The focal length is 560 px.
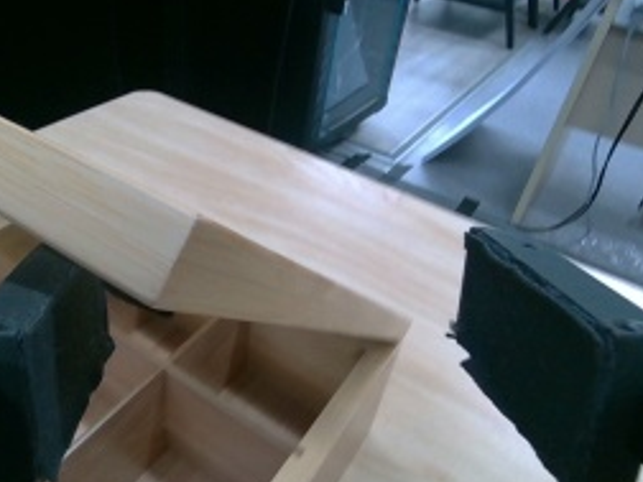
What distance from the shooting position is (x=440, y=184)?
1.878 metres

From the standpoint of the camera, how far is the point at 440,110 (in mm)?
2302

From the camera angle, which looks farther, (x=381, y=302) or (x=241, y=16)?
(x=241, y=16)

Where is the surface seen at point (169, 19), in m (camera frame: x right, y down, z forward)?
(-0.356, -0.523, 1.255)

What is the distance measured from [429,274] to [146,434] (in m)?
0.257

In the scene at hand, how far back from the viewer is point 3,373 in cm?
6.3

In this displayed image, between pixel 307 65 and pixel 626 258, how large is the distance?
104.5cm

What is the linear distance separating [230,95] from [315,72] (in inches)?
9.47

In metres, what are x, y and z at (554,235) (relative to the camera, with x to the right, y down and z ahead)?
(0.668, -0.016, 1.725)

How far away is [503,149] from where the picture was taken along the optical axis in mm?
2141

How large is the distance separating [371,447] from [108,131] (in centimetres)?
40.3

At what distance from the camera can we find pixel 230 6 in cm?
135.1

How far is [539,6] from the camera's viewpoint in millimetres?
3436

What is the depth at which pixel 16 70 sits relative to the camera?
957 millimetres

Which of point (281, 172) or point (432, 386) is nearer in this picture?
point (432, 386)

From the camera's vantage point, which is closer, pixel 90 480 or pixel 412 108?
pixel 90 480

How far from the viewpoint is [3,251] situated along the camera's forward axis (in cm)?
29.3
